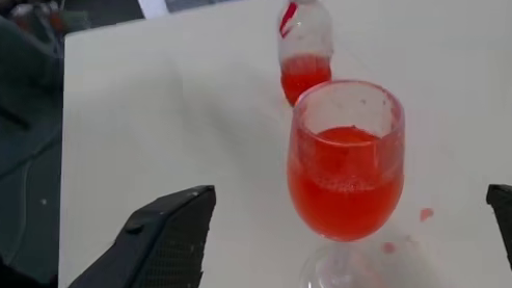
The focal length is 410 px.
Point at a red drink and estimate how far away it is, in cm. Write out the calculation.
Pixel: (307, 70)
Edges: (282, 87), (326, 57)
Span in the image = √((326 - 282)² + (87 - 57)²) = 53 px
Physical span ≈ 6.5 cm
Depth = focal length · physical span / span in the image = 410 · 6.5 / 53 = 50.3 cm
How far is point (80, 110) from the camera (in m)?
0.510
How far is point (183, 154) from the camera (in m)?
0.449
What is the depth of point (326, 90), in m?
0.237
